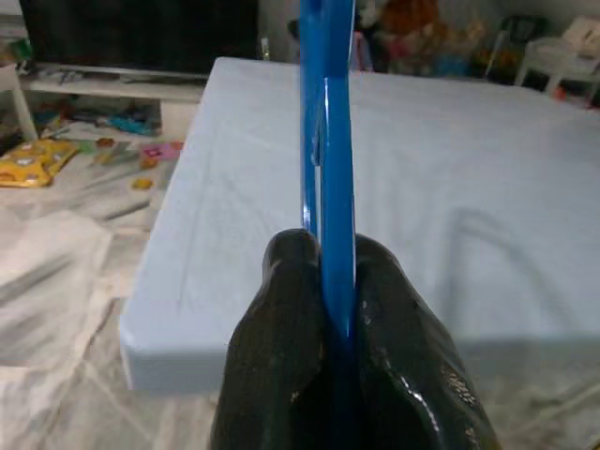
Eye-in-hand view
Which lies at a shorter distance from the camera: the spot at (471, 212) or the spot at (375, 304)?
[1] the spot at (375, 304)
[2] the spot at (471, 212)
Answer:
1
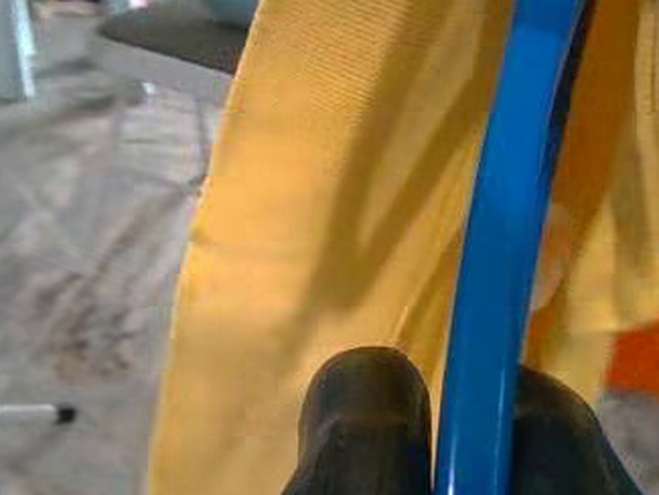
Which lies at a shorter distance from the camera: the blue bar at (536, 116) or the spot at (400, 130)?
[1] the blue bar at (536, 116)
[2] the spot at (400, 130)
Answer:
1
